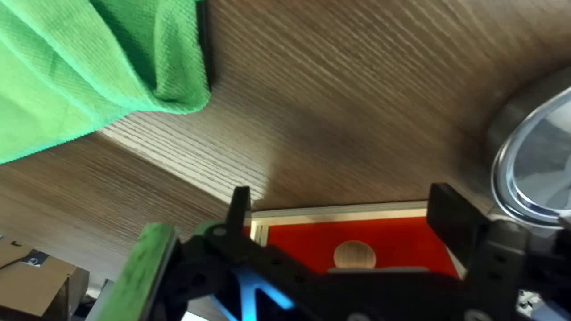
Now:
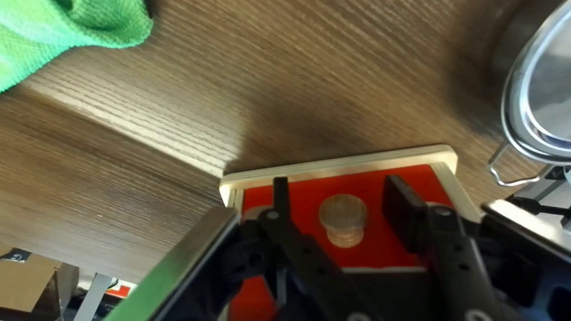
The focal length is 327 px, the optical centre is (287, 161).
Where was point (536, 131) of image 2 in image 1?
[519, 197]
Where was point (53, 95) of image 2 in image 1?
[119, 139]
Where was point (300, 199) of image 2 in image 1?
[317, 239]
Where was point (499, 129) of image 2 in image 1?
[490, 192]
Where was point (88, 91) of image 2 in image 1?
[149, 138]
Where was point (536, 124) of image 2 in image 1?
[519, 192]
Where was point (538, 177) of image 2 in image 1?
hidden
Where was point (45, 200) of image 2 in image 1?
[95, 222]
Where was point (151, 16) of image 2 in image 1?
[210, 90]
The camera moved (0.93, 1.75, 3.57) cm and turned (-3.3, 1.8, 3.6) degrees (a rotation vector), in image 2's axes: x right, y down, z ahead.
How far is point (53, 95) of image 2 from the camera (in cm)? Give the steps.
Same point in image 1: (119, 139)
Lens distortion: small
Without the rotation = (119, 139) rotated by (3.3, -1.8, -3.6) degrees = (103, 131)
Parallax in x = 103 - 53 = 50 px
Pixels from centre = 103 - 287 = -184 px
Depth = (focal length * move right - pixels from centre * move ahead) / parallax = (327 * 0.93 - (-184) * 3.57) / 50 = (304.11 - (-656.88)) / 50 = 960.99 / 50 = 19.2 cm
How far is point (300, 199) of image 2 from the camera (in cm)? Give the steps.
Same point in image 1: (317, 239)
Lens distortion: small
Without the rotation = (317, 239) rotated by (3.3, -1.8, -3.6) degrees = (311, 218)
Parallax in y = 218 - 199 = 19 px
Pixels from centre = 218 - 161 = 57 px
Depth = (focal length * move down - pixels from centre * move ahead) / parallax = (327 * 1.75 - 57 * 3.57) / 19 = (572.25 - 203.49) / 19 = 368.76 / 19 = 19.4 cm
